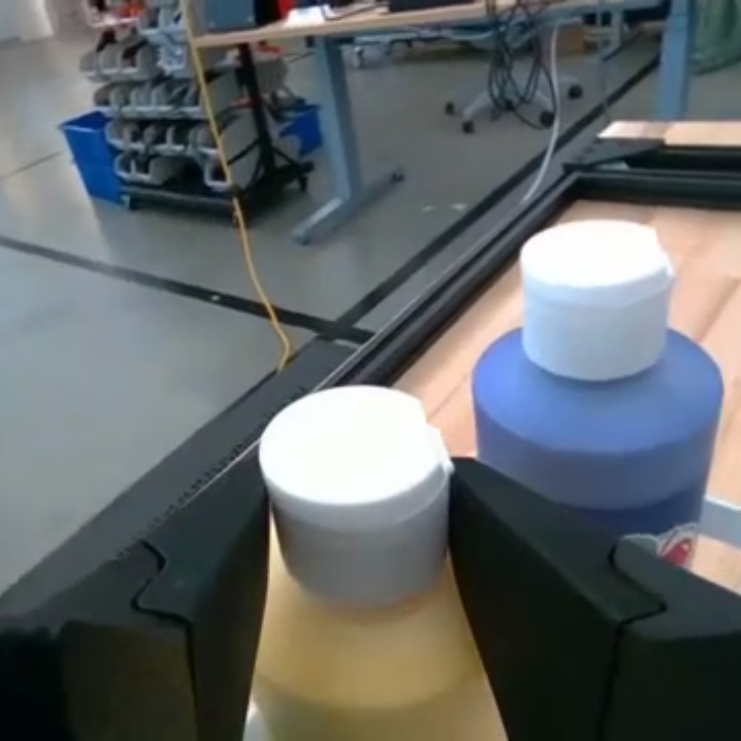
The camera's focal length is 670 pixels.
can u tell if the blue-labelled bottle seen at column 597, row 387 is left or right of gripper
right
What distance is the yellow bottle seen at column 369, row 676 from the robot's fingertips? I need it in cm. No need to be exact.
3 centimeters
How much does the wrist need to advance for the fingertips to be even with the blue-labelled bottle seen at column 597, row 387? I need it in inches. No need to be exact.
1 inch
